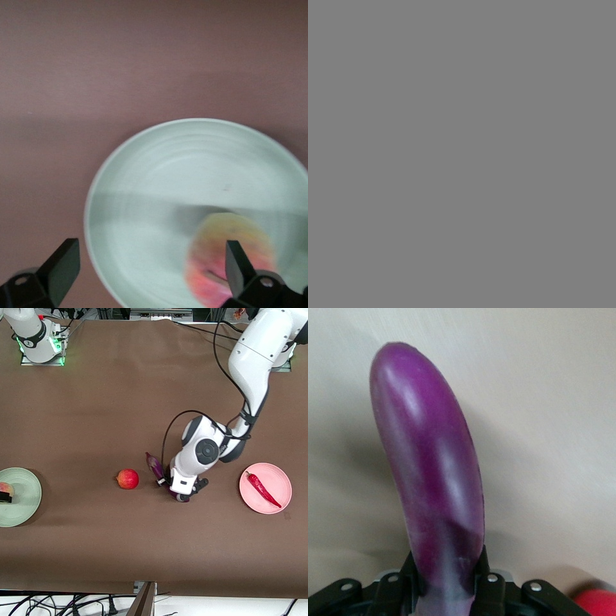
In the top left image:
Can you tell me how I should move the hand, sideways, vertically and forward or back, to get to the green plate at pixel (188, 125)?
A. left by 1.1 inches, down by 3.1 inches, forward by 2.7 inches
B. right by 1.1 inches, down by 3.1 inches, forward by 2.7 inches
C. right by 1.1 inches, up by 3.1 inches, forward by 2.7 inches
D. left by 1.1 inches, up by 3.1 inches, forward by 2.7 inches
C
